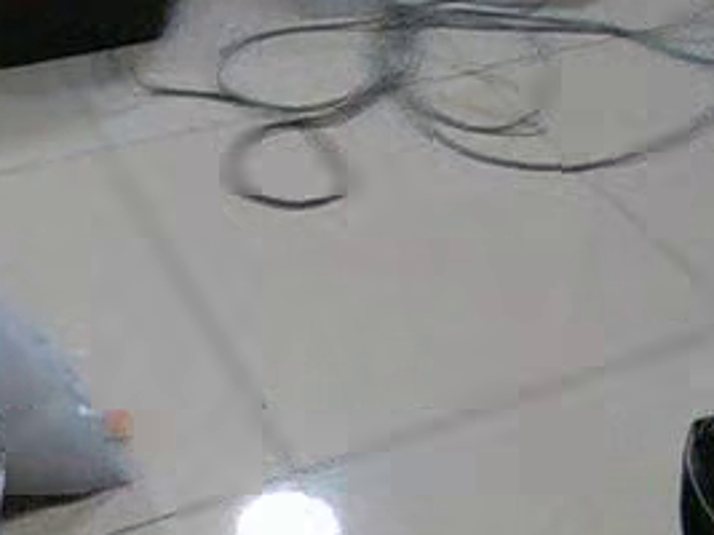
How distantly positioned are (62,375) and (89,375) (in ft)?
0.47

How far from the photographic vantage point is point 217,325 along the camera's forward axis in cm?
113.0

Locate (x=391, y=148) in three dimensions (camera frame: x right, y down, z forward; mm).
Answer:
(38, -147, 1388)

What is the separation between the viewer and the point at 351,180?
133.5cm

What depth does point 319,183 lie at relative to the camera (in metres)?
1.32

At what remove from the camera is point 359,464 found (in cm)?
101.3

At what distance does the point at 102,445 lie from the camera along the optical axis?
93.1 centimetres

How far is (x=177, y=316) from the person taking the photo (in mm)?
1134

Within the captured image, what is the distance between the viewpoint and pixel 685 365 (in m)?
1.15

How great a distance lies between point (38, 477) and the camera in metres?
0.88

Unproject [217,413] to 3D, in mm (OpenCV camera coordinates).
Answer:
(-138, 143, 1043)

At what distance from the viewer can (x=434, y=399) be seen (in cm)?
108.2

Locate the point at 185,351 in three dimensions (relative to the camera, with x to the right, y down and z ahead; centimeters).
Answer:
(-17.8, 8.7, 109.9)
